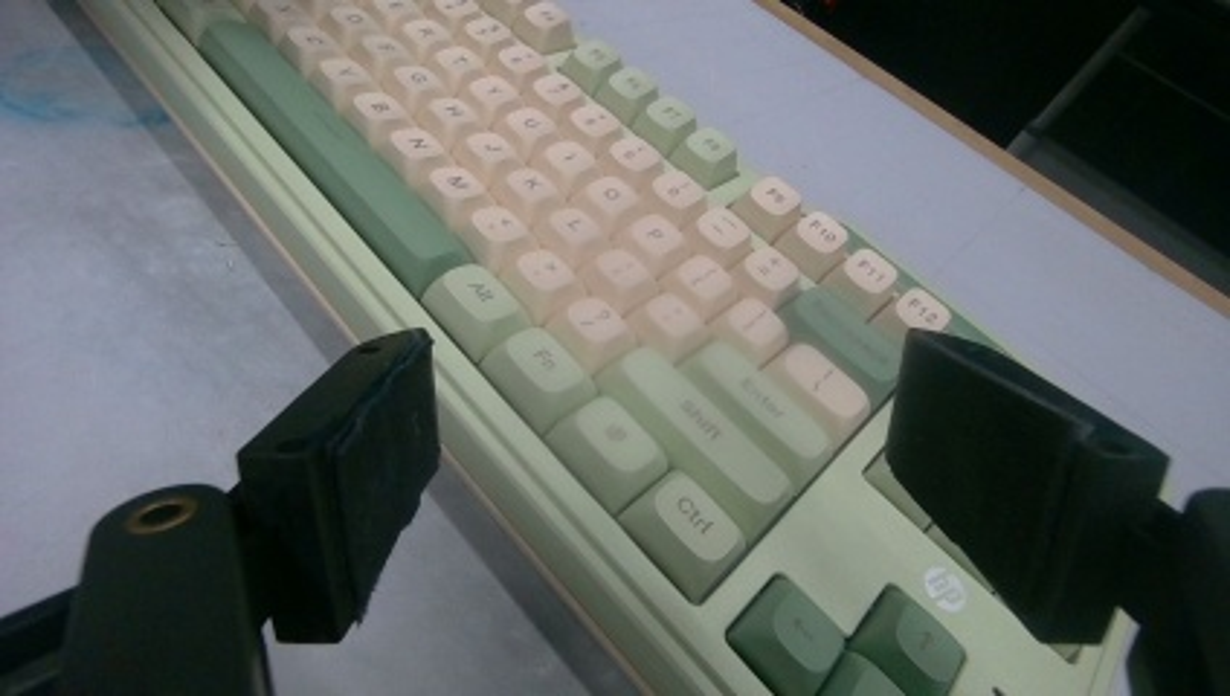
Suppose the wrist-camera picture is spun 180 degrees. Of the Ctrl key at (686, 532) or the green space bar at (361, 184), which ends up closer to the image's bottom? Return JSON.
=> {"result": "the green space bar"}
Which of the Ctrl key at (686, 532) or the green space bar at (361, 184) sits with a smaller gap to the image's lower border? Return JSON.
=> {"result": "the Ctrl key"}
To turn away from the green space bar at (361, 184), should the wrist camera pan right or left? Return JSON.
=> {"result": "right"}
